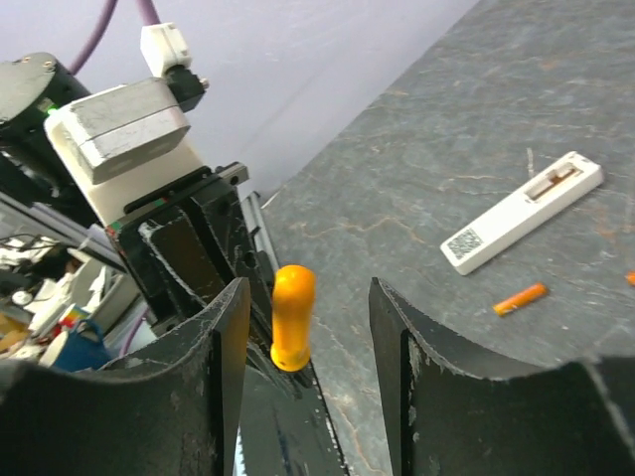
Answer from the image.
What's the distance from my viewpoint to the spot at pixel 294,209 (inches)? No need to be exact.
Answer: Depth: 26 inches.
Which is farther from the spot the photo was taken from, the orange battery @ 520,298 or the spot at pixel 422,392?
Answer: The orange battery @ 520,298, it's more distant.
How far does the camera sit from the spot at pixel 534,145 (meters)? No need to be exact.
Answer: Depth: 0.41 meters.
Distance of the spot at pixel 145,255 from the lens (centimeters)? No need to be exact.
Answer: The depth is 19 centimeters.
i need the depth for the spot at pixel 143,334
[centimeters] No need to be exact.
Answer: Looks like 67 centimeters.
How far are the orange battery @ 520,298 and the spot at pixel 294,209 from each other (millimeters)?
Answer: Roughly 410 millimeters.
